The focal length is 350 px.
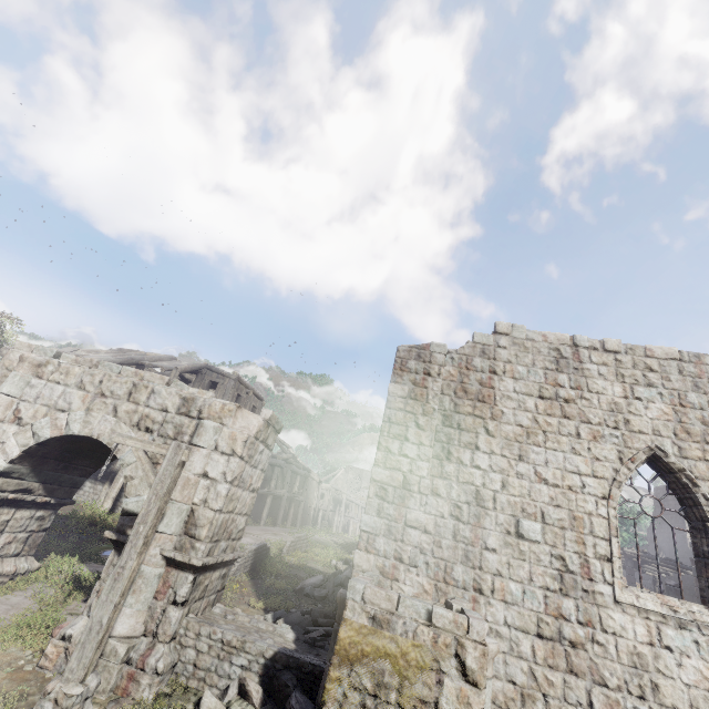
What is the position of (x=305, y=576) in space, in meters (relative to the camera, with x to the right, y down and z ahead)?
(-2.12, 9.56, 15.26)

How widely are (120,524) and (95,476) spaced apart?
1577cm

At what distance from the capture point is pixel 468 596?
733cm

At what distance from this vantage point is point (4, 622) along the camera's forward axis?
25.5 ft

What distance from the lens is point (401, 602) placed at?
527 cm

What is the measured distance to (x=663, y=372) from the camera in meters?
8.91

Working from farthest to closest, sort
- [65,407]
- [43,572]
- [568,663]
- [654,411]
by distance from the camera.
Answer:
[43,572], [65,407], [654,411], [568,663]

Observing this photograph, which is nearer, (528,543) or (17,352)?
(528,543)

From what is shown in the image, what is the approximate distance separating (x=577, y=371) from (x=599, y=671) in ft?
20.3

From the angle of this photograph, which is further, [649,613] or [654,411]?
[654,411]

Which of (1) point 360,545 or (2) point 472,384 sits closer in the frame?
(1) point 360,545

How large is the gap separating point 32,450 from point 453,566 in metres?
10.5

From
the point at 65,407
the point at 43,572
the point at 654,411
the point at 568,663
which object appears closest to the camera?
the point at 568,663

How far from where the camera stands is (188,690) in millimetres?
6961

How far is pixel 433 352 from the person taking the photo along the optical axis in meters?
9.51

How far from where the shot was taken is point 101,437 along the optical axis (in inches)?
346

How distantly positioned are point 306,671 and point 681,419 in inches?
392

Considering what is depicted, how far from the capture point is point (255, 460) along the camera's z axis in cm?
979

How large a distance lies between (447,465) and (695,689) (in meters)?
5.53

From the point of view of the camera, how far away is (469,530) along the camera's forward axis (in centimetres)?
786

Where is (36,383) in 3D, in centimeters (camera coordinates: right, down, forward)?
(-863, 80, 960)

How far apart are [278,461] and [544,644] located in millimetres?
23857

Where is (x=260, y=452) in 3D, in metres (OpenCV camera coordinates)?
(-2.67, 2.79, 10.10)
